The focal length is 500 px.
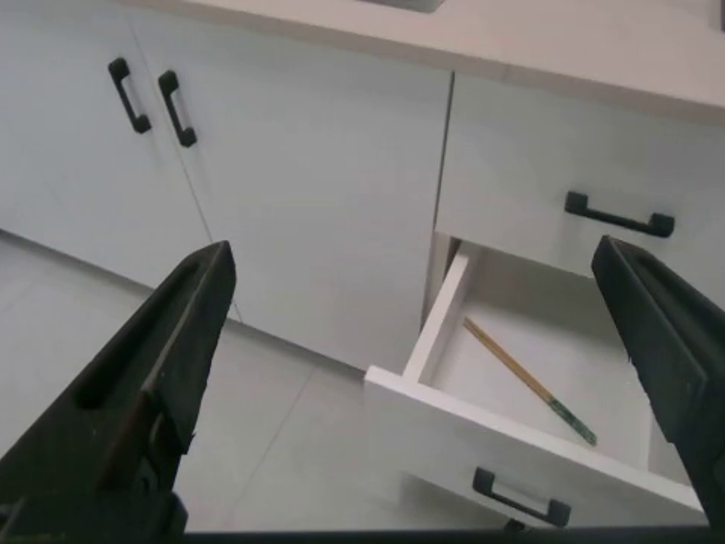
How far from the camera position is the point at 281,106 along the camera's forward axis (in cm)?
53.3

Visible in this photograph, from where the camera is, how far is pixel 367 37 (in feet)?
1.374

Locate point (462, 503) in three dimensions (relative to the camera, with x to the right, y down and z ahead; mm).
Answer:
(173, 403, 840)

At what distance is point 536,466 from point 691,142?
1.037 ft

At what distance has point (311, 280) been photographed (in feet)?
2.501

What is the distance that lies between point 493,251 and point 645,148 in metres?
0.380

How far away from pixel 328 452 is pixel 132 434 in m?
0.878

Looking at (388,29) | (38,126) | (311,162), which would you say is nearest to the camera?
(388,29)

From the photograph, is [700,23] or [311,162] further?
[311,162]

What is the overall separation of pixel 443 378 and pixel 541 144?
13.07 inches

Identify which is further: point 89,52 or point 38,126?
point 38,126

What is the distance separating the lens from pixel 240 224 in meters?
0.725

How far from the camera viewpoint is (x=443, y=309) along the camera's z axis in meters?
0.593

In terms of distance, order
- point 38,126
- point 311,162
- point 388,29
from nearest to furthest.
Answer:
point 388,29 < point 311,162 < point 38,126

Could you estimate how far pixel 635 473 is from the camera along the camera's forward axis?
1.369 feet

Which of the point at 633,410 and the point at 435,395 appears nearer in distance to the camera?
the point at 435,395

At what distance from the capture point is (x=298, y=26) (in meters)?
0.437

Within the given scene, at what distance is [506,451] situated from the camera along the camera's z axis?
466 millimetres

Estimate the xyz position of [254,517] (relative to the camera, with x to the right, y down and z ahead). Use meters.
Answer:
(-0.186, 0.421, 0.839)

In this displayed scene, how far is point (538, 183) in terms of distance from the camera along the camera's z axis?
481 millimetres

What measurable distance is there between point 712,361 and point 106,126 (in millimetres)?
751

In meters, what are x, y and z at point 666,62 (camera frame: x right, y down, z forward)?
(0.244, -0.168, 0.387)

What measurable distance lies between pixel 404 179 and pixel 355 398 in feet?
1.783
